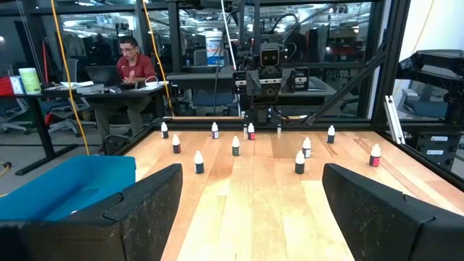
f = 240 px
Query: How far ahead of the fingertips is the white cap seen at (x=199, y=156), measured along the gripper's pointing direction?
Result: 359 millimeters.
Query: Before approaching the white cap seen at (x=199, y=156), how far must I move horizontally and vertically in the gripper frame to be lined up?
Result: 87 millimeters to the left, 165 millimeters down.
